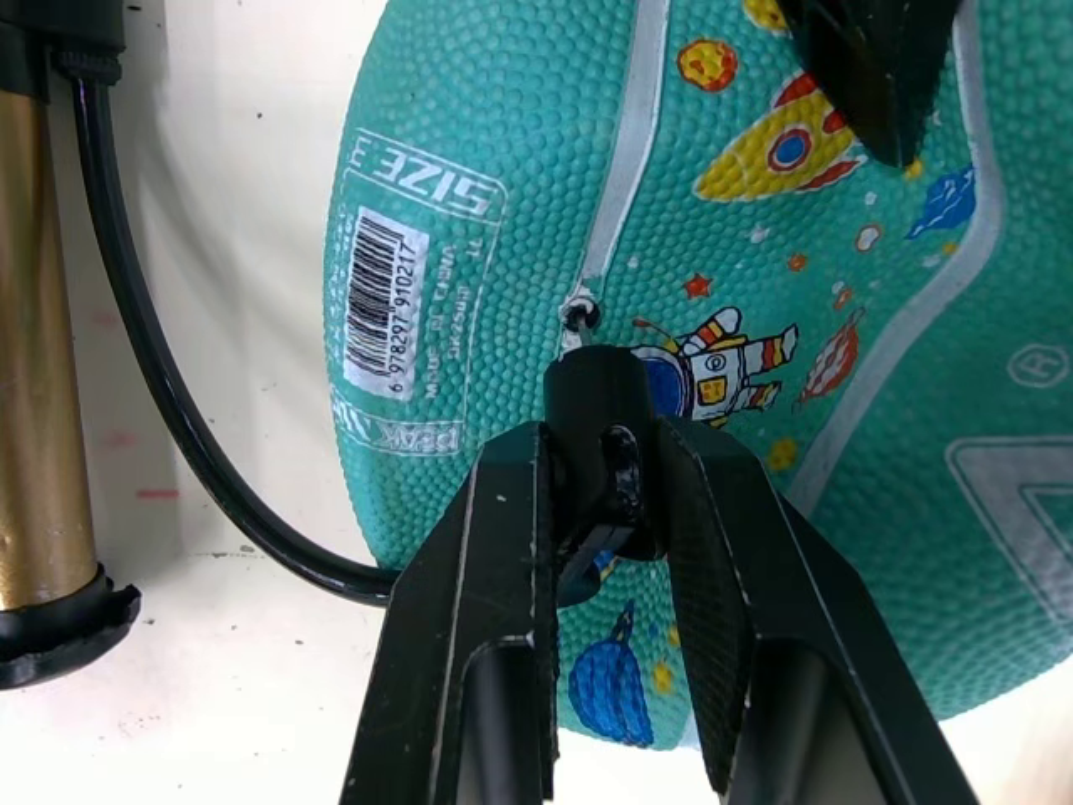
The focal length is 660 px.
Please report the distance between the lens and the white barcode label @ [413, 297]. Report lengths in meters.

It's about 0.109 m away.

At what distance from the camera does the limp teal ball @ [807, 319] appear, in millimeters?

Approximately 114 mm.

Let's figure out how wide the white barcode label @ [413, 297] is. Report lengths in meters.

Looks like 0.012 m.

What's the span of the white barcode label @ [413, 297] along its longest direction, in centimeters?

I'd say 3.1 cm.

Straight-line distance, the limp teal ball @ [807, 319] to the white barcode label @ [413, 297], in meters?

Approximately 0.068 m.

